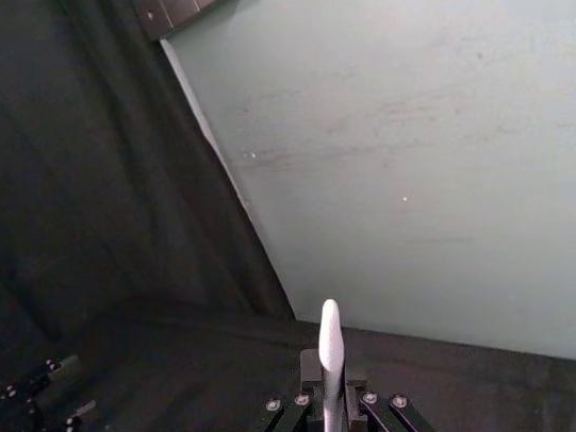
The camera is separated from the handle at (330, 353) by 14.9 centimetres.
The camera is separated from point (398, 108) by 66.8 centimetres.
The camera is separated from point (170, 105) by 89.5 centimetres.
